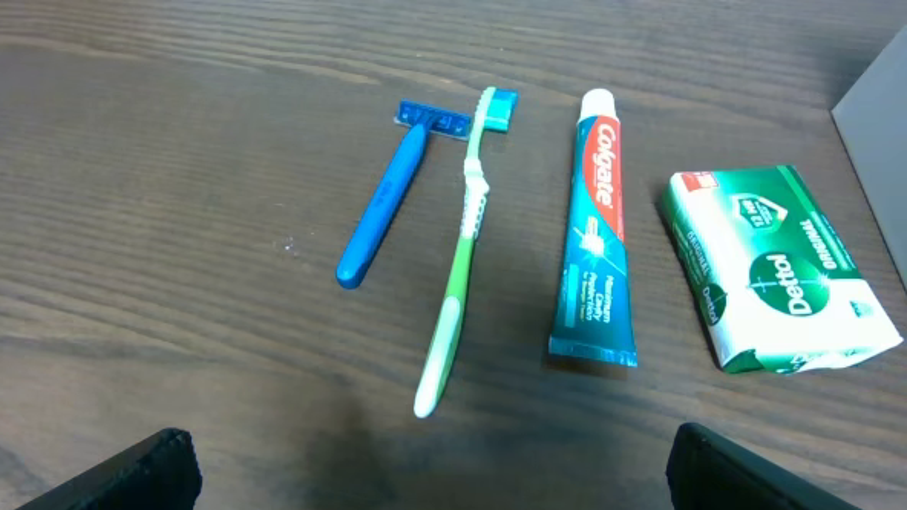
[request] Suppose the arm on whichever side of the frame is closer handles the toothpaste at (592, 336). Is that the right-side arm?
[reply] Yes.
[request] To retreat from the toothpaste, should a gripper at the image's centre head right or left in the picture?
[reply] Left.
